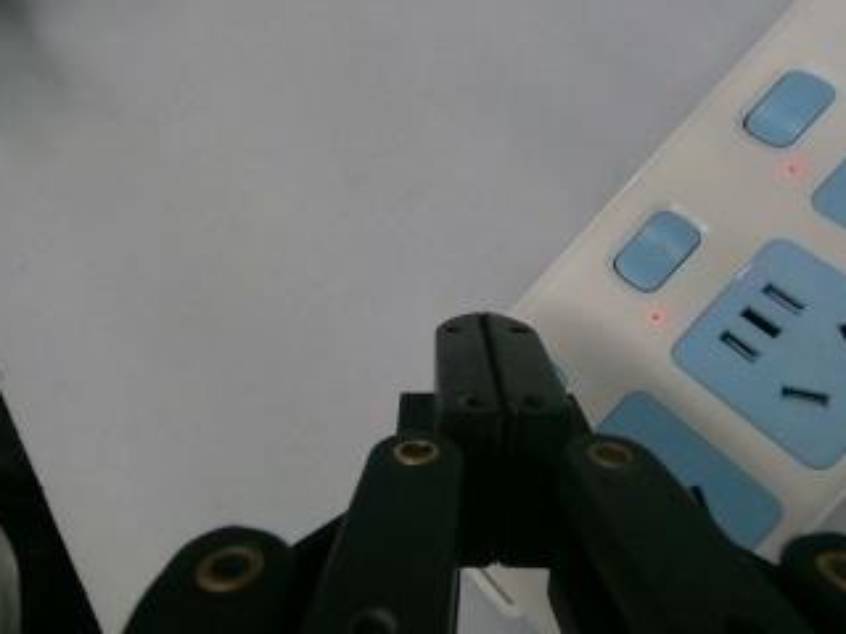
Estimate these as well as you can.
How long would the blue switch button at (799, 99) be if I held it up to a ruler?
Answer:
0.7 inches
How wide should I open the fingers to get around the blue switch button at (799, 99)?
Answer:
0.4 inches
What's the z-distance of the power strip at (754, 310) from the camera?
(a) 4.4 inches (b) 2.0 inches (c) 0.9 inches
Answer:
a
